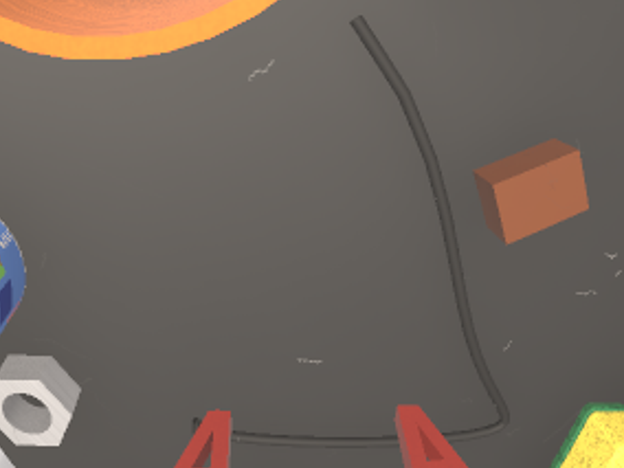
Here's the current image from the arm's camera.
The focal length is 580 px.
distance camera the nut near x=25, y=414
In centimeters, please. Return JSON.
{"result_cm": 21}
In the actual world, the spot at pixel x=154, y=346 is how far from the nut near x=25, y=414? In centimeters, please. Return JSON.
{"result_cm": 6}
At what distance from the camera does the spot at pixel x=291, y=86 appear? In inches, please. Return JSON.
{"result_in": 7}
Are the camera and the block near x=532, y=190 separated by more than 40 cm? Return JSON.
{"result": false}
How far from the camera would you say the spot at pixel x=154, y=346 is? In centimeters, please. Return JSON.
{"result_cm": 21}
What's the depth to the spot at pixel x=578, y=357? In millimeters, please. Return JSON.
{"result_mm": 237}
